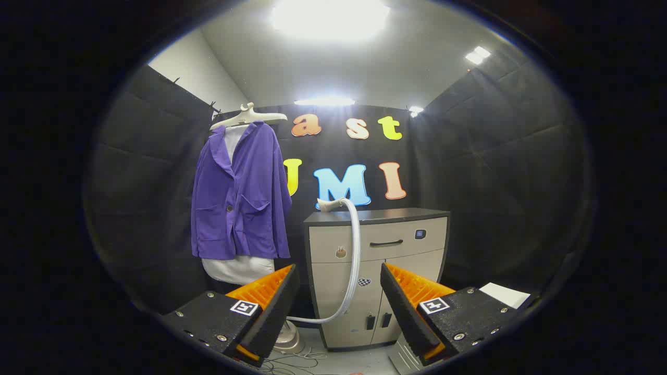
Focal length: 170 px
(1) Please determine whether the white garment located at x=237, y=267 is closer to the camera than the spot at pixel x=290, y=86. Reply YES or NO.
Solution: YES.
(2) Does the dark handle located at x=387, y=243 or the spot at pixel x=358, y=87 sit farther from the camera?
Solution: The spot at pixel x=358, y=87.
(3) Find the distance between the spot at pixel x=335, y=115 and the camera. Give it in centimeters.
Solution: 125 cm.
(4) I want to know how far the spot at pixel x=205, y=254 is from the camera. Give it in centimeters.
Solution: 44 cm.
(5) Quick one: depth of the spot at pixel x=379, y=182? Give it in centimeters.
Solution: 111 cm.
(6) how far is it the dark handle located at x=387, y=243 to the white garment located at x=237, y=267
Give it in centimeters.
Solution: 52 cm.
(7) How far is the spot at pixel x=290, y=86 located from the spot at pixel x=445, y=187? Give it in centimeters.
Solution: 310 cm.
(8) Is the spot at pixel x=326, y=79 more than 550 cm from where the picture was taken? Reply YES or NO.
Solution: NO.
